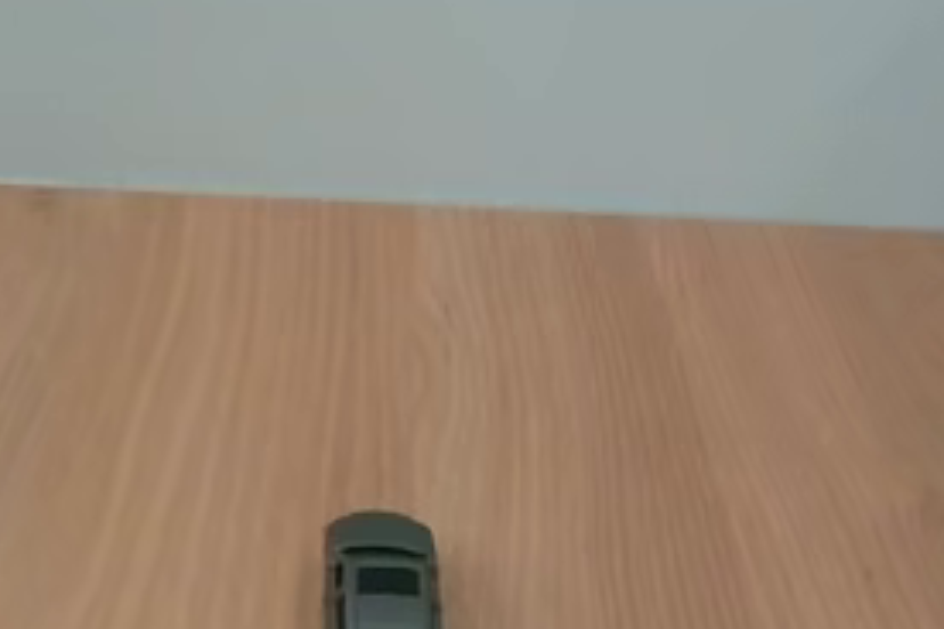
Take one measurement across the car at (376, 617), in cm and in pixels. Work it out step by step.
Actual size ~ 2.4 cm
Opposite edges: (326, 617), (439, 617)
Size in pixels = 439 - 326 = 113 px
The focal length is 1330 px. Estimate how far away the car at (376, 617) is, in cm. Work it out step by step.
Depth = focal length * actual size / size in pixels = 1330 * 2.4 / 113 = 28.2 cm
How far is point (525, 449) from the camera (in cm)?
37.2
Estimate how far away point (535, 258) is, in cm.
46.3
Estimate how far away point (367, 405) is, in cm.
38.3
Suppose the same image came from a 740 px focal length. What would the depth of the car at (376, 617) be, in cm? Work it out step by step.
Depth = focal length * actual size / size in pixels = 740 * 2.4 / 113 = 15.7 cm
